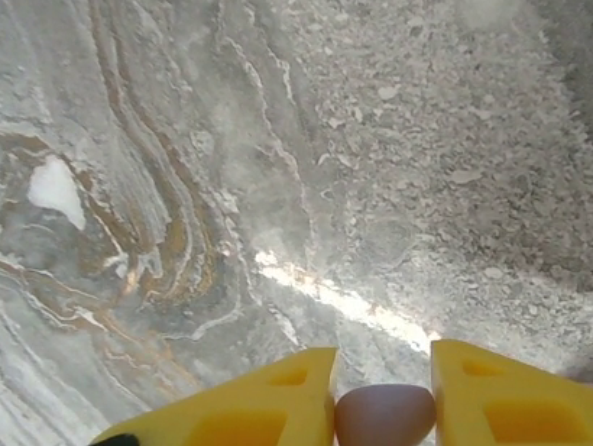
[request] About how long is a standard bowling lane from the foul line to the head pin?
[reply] It is 60 feet, or about 18.3 metres, long.
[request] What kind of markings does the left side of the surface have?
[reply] It has wavy, marble-like veins in brown, white and grey.
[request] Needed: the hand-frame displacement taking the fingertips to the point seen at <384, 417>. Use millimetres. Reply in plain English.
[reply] You'd move 0 mm to the left, 4 mm down and 6 mm back.
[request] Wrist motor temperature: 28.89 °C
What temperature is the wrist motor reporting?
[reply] 28.89 °C
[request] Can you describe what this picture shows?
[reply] A yellow gripper with a small rounded pinkish-brown object between its fingers is above a grey stone-patterned surface with a bright streak of light on it.
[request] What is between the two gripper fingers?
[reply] A smooth, rounded, pinkish-brown object is between the two fingers.
